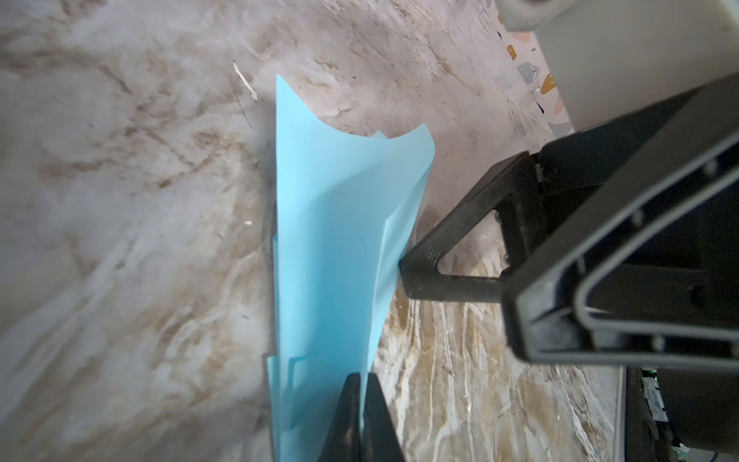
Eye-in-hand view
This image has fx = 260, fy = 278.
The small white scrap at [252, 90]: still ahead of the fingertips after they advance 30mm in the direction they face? yes
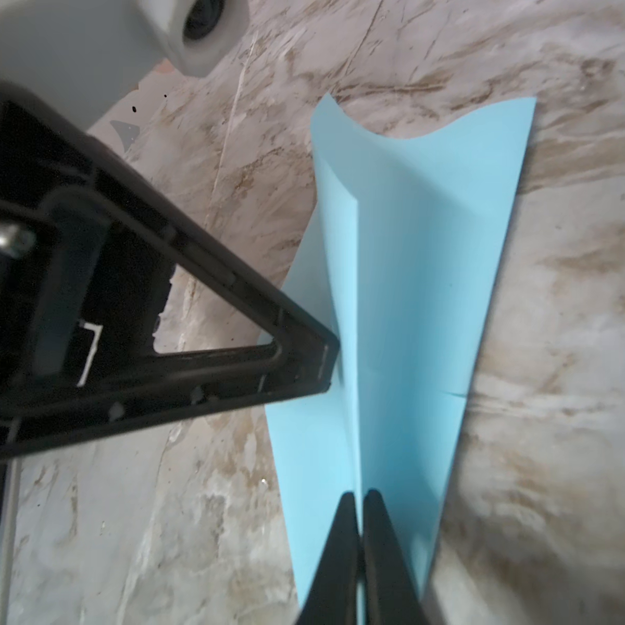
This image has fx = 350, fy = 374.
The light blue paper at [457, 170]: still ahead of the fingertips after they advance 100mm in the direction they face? no
